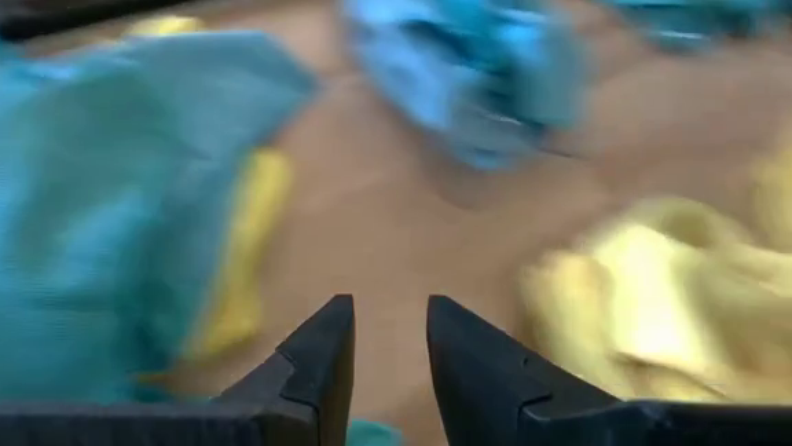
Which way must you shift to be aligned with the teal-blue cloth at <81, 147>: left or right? left
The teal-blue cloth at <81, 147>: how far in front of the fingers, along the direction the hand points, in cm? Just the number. 11.3
